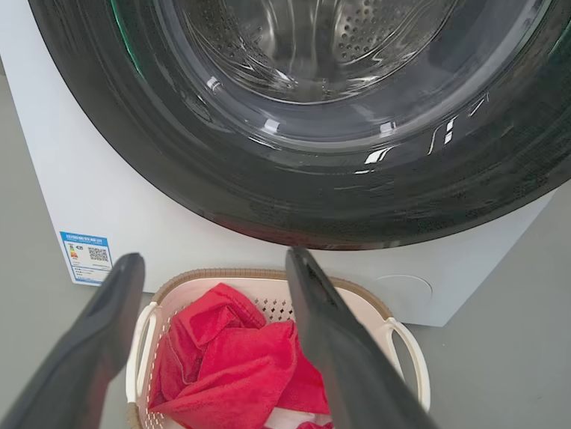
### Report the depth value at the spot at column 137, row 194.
About 38.5 centimetres from the camera.

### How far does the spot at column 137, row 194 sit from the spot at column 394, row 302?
Around 38.0 centimetres.

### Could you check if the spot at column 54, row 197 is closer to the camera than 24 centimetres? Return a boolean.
false

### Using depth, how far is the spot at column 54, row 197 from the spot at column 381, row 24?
About 37.7 centimetres apart.

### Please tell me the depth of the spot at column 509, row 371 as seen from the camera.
Roughly 56.1 centimetres.

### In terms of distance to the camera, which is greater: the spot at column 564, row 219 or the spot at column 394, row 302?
Probably the spot at column 564, row 219.

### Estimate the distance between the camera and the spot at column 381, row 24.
Roughly 31.4 centimetres from the viewpoint.

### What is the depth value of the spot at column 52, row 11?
The depth is 22.6 centimetres.

